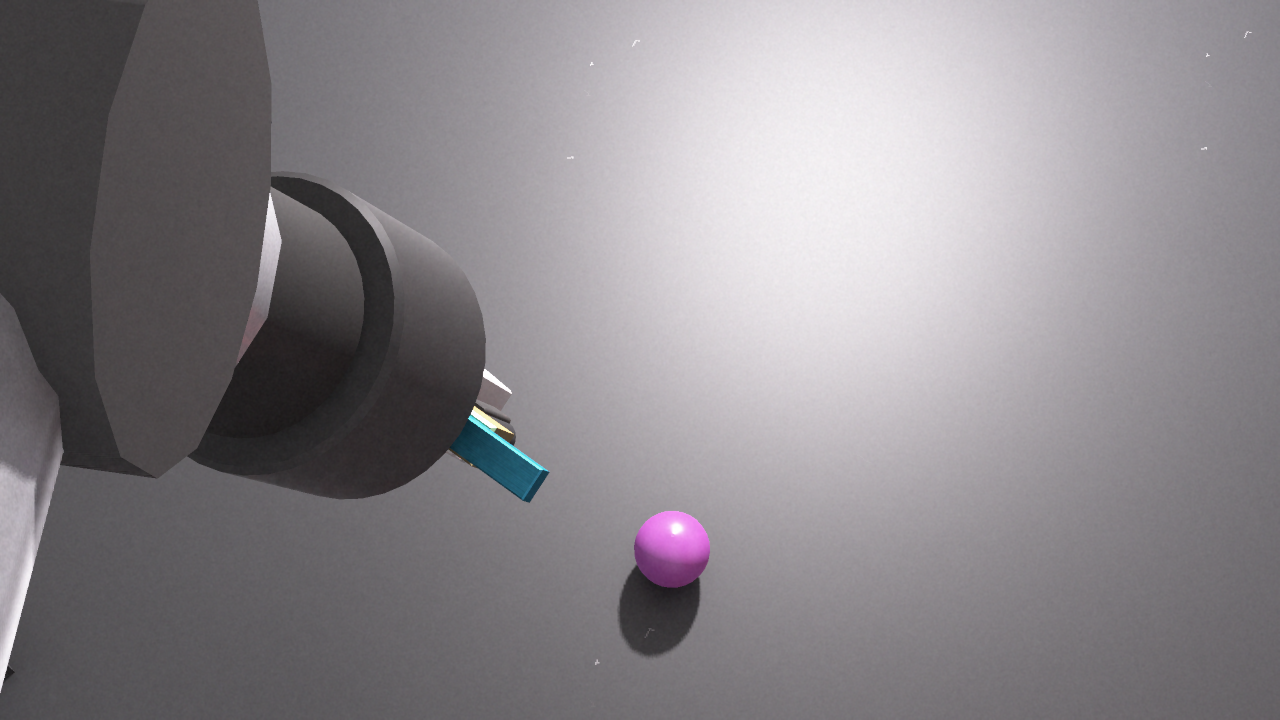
The surface at <228, 481> appears at a camera distance of 698 mm.
The surface at <661, 576> lies at a distance from the ball near <672, 549> of about 12 mm.
The camera sees the ball near <672, 549> at a depth of 656 mm.
Along the camera's viewing axis, the surface at <497, 404> is 554 mm out.
The surface at <661, 576> appears at a camera distance of 660 mm.
The surface at <1049, 306> lies at a distance from the surface at <497, 404> of about 280 mm.
The z-distance from the camera to the surface at <1049, 306> is 734 mm.
